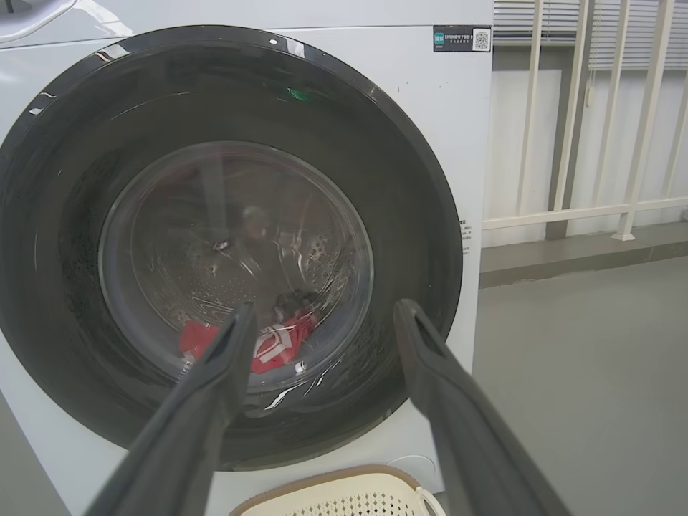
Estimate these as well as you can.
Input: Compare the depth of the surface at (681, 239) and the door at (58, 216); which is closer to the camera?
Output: The closer one is the door at (58, 216).
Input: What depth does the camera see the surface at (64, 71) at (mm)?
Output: The surface at (64, 71) sits about 303 mm away.
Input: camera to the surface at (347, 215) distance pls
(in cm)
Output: Maybe 39.8 cm.
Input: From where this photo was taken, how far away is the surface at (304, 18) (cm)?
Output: About 33.2 cm.
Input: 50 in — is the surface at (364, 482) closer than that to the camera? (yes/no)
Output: Yes
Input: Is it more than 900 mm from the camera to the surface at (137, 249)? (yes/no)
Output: No
